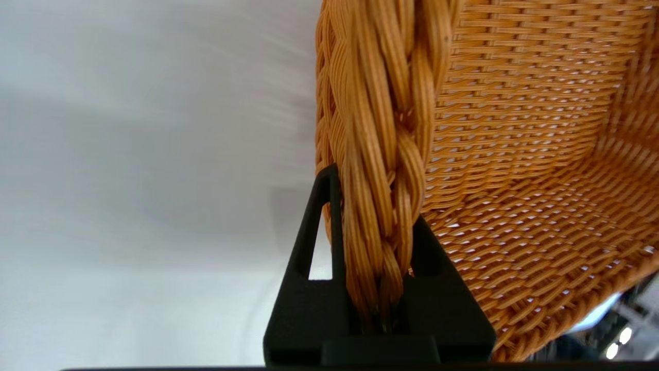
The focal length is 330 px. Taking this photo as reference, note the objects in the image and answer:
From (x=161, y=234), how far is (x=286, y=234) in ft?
0.274

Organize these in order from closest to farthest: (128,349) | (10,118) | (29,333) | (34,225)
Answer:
1. (10,118)
2. (34,225)
3. (29,333)
4. (128,349)

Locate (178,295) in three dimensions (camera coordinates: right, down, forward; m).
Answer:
(-0.106, 0.072, 0.224)

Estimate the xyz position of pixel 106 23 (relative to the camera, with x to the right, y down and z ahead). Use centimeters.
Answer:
(-9.7, -7.1, 14.0)

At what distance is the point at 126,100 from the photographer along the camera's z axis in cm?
15.7

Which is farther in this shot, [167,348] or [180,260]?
[167,348]

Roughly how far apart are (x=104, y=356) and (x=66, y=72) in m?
0.183

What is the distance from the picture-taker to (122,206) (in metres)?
0.179

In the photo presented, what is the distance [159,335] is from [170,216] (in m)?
0.099

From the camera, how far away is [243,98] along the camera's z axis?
183 millimetres

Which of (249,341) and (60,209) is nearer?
(60,209)

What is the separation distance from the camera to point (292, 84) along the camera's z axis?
0.192 m

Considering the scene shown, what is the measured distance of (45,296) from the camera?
182mm

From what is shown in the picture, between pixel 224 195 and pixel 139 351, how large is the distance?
132mm

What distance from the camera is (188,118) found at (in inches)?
6.84

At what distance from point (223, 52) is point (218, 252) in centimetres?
12.7

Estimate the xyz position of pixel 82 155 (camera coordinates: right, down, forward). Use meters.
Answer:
(-0.122, -0.017, 0.159)

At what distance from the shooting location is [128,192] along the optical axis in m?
0.177

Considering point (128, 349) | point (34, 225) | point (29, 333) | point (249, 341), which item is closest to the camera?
point (34, 225)

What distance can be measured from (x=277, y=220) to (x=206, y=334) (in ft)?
0.356

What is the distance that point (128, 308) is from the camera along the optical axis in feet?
0.691

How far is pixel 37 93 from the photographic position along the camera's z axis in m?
0.140
